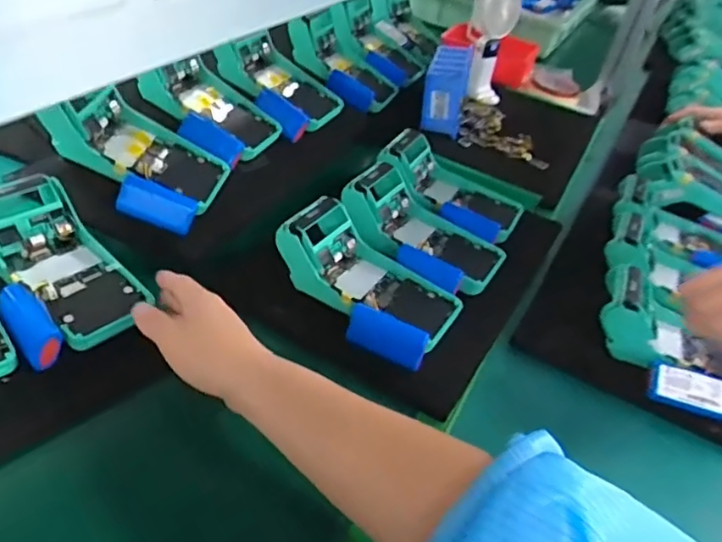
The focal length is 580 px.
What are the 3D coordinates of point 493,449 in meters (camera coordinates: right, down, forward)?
(0.105, 0.142, 0.459)

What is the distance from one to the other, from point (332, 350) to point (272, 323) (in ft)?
0.209

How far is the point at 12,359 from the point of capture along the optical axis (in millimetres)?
420

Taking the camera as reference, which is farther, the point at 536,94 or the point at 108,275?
the point at 536,94

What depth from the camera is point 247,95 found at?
0.696 meters

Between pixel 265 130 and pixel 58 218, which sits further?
pixel 265 130

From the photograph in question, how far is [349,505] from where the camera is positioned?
34.2cm

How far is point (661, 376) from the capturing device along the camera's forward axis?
0.519 meters

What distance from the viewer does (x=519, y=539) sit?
261 millimetres

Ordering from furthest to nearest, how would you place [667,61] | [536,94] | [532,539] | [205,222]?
[667,61] → [536,94] → [205,222] → [532,539]

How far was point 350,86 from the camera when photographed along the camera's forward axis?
772 millimetres

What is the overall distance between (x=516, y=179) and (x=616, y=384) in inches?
14.20

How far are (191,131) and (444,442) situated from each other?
423 mm

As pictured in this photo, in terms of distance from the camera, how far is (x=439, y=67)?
2.574 ft

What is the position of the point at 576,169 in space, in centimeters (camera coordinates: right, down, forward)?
(30.8, -14.5, 82.5)

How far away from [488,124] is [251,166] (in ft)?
1.343

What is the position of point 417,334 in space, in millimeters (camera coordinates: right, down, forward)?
(47, 53, 477)

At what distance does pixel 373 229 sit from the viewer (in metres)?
0.579

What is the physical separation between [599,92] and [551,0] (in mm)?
481

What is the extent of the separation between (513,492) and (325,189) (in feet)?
1.675

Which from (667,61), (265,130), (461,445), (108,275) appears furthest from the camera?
(667,61)

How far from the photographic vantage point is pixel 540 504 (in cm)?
26.3

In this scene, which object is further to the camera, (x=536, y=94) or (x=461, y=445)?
(x=536, y=94)
